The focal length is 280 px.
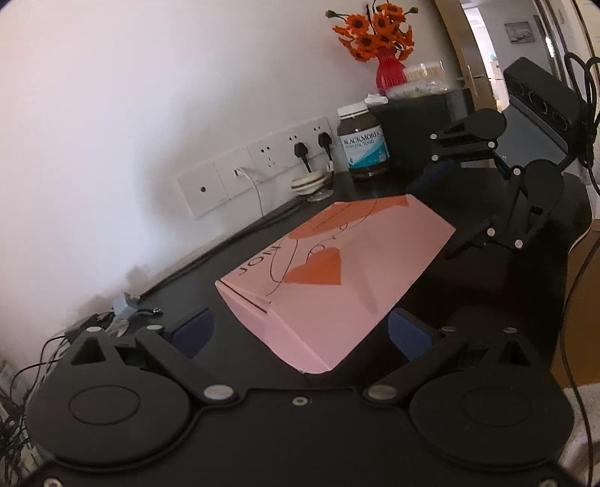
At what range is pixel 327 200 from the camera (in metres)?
0.550

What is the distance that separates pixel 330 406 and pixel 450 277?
23.0 centimetres

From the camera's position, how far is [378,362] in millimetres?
187

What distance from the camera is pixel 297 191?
0.630 metres

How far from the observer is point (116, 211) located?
43.5cm

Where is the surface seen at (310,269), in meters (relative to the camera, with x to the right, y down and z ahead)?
(0.006, 0.018, 0.199)

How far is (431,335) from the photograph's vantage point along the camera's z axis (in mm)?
99

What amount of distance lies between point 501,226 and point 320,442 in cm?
23.4

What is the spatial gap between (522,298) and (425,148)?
0.456m

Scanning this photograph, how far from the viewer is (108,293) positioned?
0.439 meters

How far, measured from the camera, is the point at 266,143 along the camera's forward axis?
0.601 m

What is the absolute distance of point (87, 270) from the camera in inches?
16.13

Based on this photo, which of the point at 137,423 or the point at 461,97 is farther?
the point at 461,97

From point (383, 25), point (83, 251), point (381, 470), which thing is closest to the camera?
point (381, 470)

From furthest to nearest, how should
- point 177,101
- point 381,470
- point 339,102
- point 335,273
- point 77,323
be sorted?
point 339,102
point 177,101
point 77,323
point 335,273
point 381,470

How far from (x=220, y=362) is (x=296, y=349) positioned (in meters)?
0.118

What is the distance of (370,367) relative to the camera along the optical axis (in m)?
0.187

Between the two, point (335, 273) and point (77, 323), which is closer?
point (335, 273)

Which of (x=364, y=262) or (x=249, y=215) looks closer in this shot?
(x=364, y=262)

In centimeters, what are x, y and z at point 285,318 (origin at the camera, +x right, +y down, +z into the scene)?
(-0.9, 4.5, 16.7)

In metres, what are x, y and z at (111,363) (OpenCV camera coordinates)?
(-0.055, 0.035, 0.063)

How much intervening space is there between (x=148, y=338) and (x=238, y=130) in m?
0.561

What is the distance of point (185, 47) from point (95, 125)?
0.250 meters
